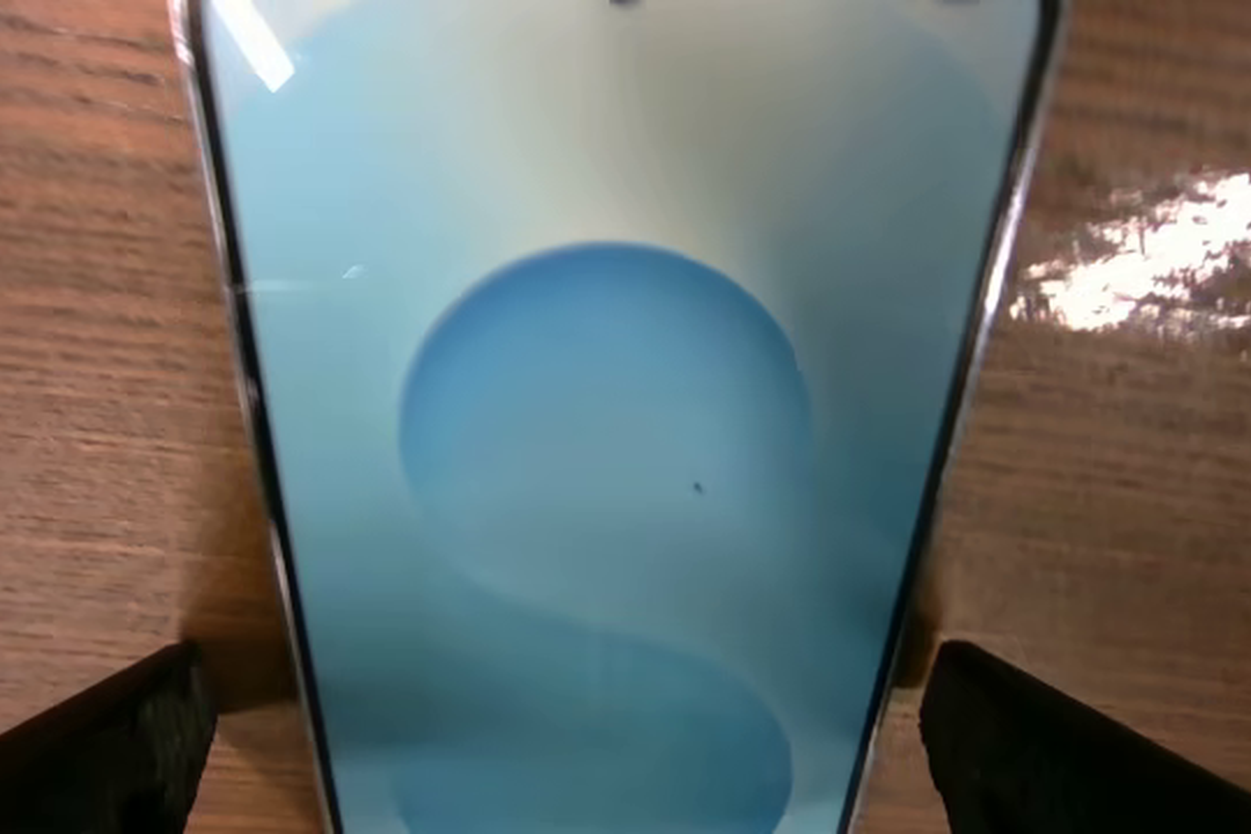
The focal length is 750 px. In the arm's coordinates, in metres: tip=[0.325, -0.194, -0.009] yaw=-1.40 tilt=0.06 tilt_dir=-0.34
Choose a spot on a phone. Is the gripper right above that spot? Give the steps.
Phone: pixel (615, 223)
Where the gripper would land: (565, 685)
Offset right in the picture ≈ 0.005 m
Offset up in the picture ≈ 0.057 m
Picture right, in the arm's axes = (cos(yaw), sin(yaw)) = (cos(-1.40), sin(-1.40)) = (0.170, -0.985)
Picture up, in the arm's axes = (-sin(yaw), cos(yaw)) = (0.985, 0.170)
Move = offset right × picture right + offset up × picture up = 0.005 × (0.170, -0.985) + 0.057 × (0.985, 0.170) = (0.057, 0.005) m
Target = tip + move = (0.325, -0.194) + (0.057, 0.005) = (0.382, -0.189) m
Distance to move = √(0.057² + 0.005²) = 0.057 m
Lined up (within 0.02 m)? 0.057 ≥ 0.02, so no
